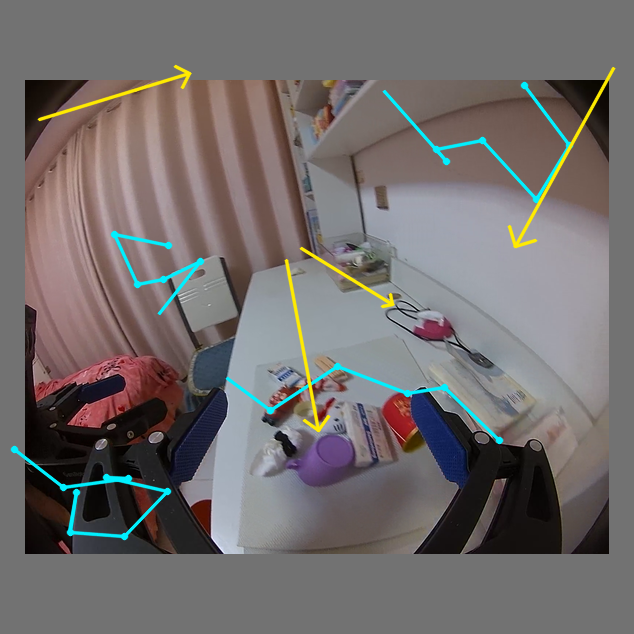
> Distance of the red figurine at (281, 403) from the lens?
0.382 m
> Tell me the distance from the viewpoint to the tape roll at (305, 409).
0.392 m
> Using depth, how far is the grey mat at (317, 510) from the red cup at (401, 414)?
0.186 m
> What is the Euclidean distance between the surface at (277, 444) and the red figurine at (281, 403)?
0.085 m
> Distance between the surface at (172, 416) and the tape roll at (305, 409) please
1.315 m
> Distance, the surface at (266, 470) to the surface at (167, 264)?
1.439 m
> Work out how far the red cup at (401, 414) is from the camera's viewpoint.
0.293 m
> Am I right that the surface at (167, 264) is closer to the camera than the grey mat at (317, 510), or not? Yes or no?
no
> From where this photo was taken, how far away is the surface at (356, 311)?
0.674 m
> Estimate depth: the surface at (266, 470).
0.286 m
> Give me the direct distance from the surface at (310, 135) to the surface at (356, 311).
0.775 m
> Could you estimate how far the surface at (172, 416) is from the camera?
1.198 m
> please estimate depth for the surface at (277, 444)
0.309 m
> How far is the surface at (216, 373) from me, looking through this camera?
1.021 m
